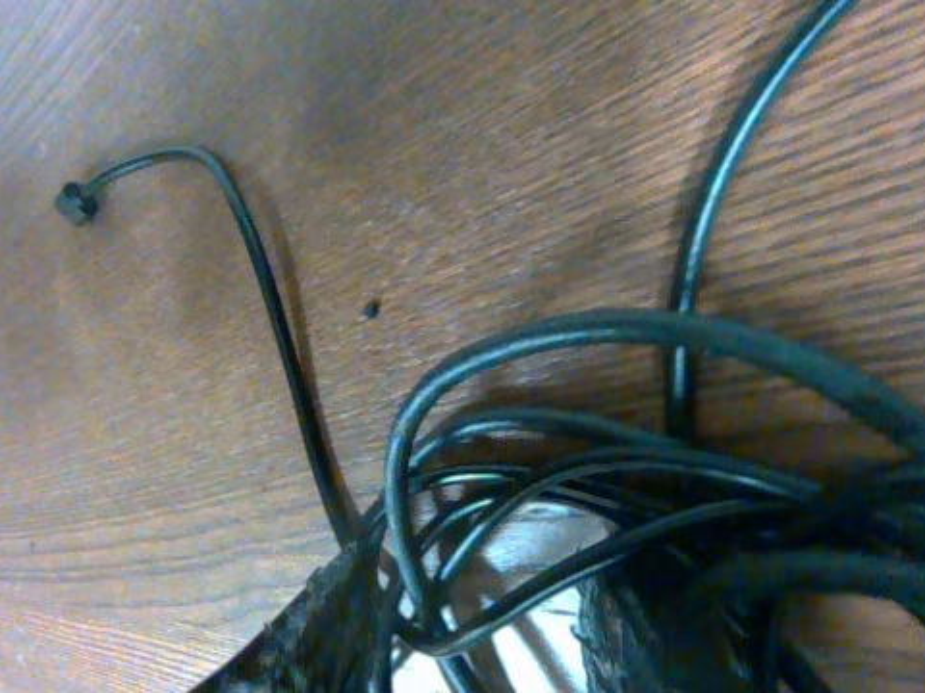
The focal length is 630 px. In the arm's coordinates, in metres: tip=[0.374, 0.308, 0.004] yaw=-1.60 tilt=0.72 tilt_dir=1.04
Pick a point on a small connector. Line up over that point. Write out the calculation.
Small connector: pixel (74, 201)
Where the gripper would land: (535, 543)
Error right in the image ≈ -0.176 m
Error up in the image ≈ 0.070 m
Image right, in the arm's axes = (cos(yaw), sin(yaw)) = (cos(-1.60), sin(-1.60)) = (-0.029, -1.000)
Image up, in the arm's axes = (-sin(yaw), cos(yaw)) = (1.000, -0.029)
Move = error right × image right + error up × image up = -0.176 × (-0.029, -1.000) + 0.070 × (1.000, -0.029) = (0.075, 0.174) m
New position = tip + move = (0.374, 0.308) + (0.075, 0.174) = (0.449, 0.482) m
Length of the move = √(0.075² + 0.174²) = 0.189 m
Lined up to begin with (within 0.02 m)? 0.189 ≥ 0.02, so no
